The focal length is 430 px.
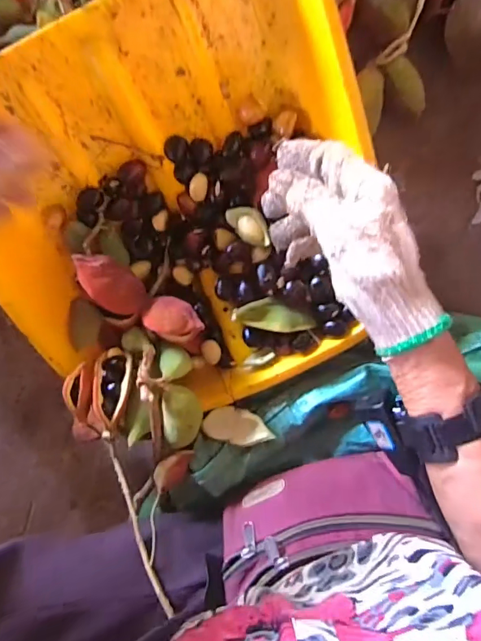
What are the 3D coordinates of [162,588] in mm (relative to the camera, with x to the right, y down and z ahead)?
(-67, 233, 372)

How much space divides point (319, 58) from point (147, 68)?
0.15 m

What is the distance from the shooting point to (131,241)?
1.532 feet

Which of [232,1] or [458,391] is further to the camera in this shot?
[232,1]

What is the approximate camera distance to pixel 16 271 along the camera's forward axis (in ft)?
1.36

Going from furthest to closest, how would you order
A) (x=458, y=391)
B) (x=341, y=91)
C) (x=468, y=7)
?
(x=468, y=7) > (x=341, y=91) > (x=458, y=391)

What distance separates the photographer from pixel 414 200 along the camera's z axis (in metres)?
0.49

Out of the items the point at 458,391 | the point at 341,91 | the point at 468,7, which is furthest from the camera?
the point at 468,7

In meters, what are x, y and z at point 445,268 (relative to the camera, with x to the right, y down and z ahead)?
(0.240, -0.060, 0.501)

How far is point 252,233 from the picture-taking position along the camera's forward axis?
42.4 cm

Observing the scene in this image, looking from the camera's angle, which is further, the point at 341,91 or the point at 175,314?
the point at 175,314

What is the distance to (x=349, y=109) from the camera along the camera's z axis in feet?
1.20

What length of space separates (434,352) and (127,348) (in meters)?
0.30

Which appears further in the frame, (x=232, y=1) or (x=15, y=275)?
(x=15, y=275)

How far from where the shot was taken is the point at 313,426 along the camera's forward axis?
18.50 inches

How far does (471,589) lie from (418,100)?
0.45 metres

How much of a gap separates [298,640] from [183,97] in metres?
0.44

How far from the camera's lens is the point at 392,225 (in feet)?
0.95

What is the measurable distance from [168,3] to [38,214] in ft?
0.75

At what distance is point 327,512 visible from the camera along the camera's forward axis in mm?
392

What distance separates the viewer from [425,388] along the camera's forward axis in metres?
0.31

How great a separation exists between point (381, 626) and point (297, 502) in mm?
157

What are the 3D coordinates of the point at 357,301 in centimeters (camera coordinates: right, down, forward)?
(8.3, -1.3, 30.5)
